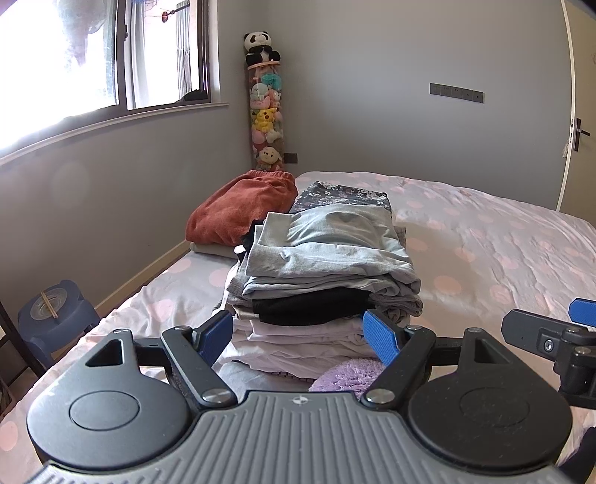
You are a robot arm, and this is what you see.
Question: What's the z-distance of the surface at (410,44) from the camera?
Answer: ~59.5 inches

Question: Depth reading at the bed near (484,238)?
Answer: ~30.5 inches

Question: Okay, the surface at (324,225) versus the surface at (493,197): which one's closer to the camera?
Answer: the surface at (324,225)

Question: Please report the distance between the lens and the surface at (338,133).
Answer: ~80.4 inches

Question: distance from the surface at (324,225) to the bed near (484,238)?
Answer: ~27.2 inches

Question: From where this photo was taken, how far away is the surface at (108,184)?
Answer: ~44.0 inches

Question: Let me know the depth of the surface at (330,177).
Answer: ~53.9 inches

